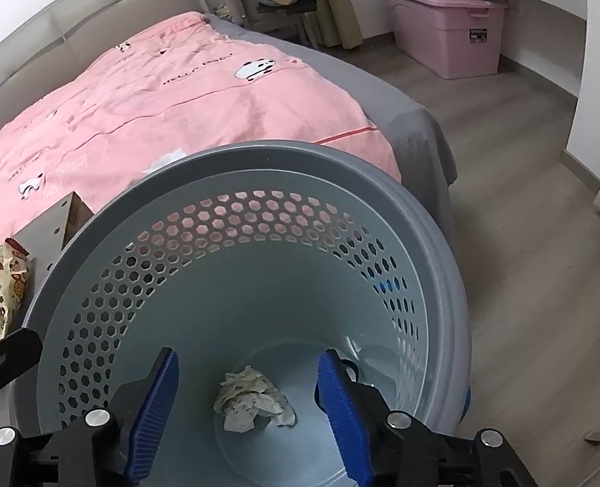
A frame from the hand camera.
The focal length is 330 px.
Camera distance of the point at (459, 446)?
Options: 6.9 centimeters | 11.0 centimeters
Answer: 6.9 centimeters
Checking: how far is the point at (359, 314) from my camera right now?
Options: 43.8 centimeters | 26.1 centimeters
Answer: 26.1 centimeters
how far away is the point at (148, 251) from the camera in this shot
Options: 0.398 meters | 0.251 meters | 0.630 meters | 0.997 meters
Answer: 0.251 meters
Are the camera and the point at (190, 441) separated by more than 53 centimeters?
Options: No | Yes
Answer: No
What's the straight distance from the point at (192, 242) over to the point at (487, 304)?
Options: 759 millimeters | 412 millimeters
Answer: 759 millimeters
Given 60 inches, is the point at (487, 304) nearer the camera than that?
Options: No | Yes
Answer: Yes
